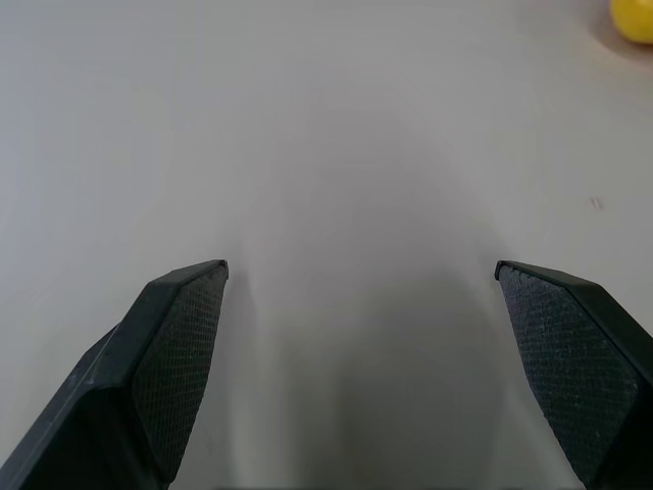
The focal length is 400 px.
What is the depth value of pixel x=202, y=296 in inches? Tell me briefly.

Roughly 3.3 in from the viewpoint.

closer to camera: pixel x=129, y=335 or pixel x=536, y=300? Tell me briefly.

It's pixel x=129, y=335.

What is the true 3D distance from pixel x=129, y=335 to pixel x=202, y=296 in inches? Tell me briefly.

Looks like 0.9 in.

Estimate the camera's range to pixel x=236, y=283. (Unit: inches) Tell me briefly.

That's 4.5 in.

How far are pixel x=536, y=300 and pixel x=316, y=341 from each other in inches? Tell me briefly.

My estimate is 2.1 in.

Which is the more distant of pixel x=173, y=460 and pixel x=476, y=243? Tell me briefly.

Pixel x=476, y=243 is further away.

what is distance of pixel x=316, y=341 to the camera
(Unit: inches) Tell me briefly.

Somewhere near 4.1 in.

